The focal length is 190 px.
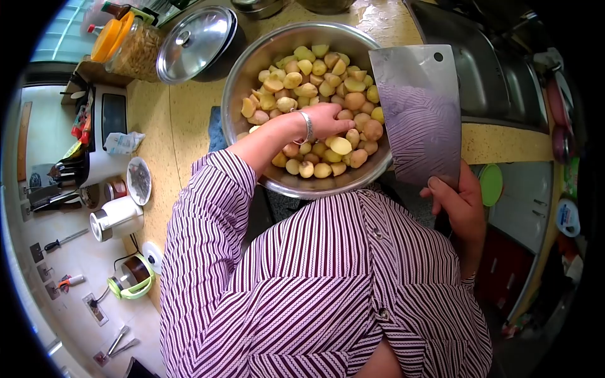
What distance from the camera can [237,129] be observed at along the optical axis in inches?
14.05

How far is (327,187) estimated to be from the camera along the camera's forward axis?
381 mm

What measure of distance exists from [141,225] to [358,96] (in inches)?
33.31

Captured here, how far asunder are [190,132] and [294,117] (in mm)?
356

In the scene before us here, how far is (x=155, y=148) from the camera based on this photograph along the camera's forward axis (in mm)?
507

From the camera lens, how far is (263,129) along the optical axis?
27.6cm

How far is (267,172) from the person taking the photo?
1.258 ft

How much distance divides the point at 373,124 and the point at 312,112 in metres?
0.117

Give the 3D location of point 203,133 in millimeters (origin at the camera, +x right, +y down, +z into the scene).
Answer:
(-256, -154, 469)

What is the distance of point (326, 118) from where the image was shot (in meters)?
0.303

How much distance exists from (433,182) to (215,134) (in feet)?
1.549

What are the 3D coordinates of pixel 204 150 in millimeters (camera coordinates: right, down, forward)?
(-252, -108, 476)

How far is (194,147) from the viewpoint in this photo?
47.8 centimetres

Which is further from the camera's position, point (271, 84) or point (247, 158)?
point (271, 84)

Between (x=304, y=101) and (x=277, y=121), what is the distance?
0.454ft

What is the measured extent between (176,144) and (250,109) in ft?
1.003

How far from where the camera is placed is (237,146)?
26.4 cm

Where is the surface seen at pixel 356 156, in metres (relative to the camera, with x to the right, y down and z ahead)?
(0.107, -0.061, 0.335)

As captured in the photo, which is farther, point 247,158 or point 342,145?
point 342,145

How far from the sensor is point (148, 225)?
0.579m
